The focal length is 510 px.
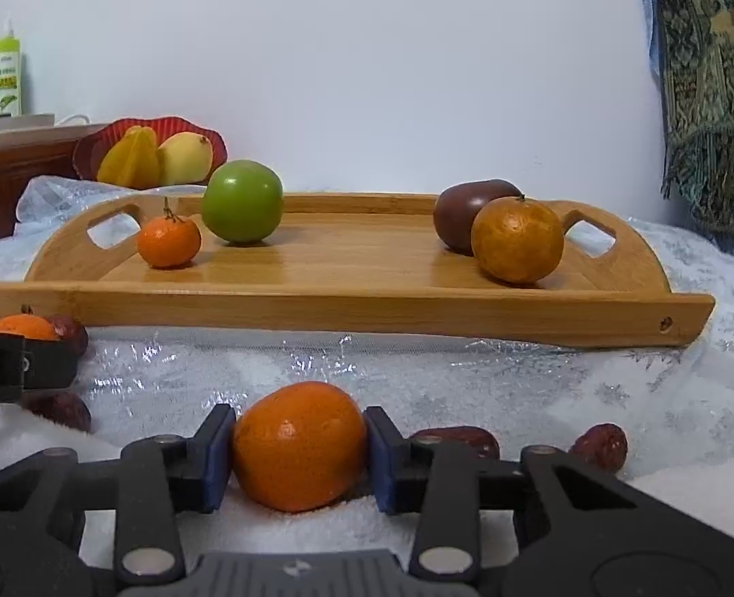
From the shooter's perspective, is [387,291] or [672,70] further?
[672,70]

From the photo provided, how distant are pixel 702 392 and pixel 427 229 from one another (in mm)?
255

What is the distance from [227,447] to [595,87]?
2.674 feet

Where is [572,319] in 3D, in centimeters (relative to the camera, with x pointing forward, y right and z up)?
(22.1, 9.5, -1.0)

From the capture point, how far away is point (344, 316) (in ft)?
0.721

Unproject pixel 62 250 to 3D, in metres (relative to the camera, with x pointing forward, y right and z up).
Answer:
(0.263, -0.180, 0.029)

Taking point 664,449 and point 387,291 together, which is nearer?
point 664,449

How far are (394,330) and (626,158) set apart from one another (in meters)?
0.718

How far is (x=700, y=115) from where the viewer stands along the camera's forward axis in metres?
0.600

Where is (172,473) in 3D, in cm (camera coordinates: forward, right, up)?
(9.3, -3.8, -3.6)

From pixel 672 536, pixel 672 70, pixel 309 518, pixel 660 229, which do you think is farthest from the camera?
pixel 672 70

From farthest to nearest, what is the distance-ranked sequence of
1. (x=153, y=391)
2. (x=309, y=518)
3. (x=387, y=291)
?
(x=387, y=291)
(x=153, y=391)
(x=309, y=518)

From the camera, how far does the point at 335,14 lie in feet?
2.309

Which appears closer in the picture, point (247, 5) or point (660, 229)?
point (660, 229)

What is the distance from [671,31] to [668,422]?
0.759m

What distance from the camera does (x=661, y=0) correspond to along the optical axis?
616mm

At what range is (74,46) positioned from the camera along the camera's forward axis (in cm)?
72.7

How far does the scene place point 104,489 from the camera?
82mm

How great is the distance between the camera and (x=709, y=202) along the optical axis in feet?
1.923

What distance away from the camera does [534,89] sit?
725mm

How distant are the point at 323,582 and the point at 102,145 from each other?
738mm

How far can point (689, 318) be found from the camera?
0.219 m

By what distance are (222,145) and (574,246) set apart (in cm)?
53.3
